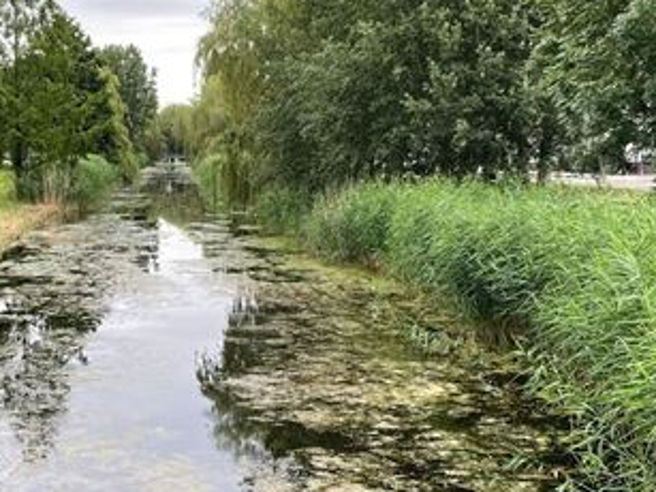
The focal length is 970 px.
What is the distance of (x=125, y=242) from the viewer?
1798 cm

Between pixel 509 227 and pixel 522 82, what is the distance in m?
5.13

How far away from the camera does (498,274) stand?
7.88 metres

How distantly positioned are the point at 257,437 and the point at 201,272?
8012 millimetres

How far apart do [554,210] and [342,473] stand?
12.3 feet

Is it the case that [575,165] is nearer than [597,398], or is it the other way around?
[597,398]

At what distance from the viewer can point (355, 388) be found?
276 inches

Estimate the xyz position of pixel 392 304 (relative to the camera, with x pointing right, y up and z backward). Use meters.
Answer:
(0.68, -0.65, -10.68)

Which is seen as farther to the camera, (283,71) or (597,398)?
(283,71)

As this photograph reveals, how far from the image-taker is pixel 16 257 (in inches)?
584

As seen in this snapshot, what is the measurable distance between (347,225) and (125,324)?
5391 millimetres

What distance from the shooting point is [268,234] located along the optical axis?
19.7 metres

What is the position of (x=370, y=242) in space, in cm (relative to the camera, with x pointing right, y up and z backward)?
(56, 3, -1345)

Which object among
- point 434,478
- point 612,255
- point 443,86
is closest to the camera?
point 434,478

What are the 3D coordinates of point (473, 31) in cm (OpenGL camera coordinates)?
(194, 290, -1384)

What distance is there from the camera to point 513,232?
319 inches

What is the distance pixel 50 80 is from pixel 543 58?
1575cm

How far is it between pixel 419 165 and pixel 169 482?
35.0 feet

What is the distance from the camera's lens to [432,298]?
1052 cm

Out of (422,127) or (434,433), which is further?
(422,127)

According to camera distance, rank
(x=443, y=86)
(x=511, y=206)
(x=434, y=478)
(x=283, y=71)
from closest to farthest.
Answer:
(x=434, y=478) < (x=511, y=206) < (x=443, y=86) < (x=283, y=71)

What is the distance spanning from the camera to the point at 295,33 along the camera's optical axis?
18.4 m

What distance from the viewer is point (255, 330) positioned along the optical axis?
9.36 meters
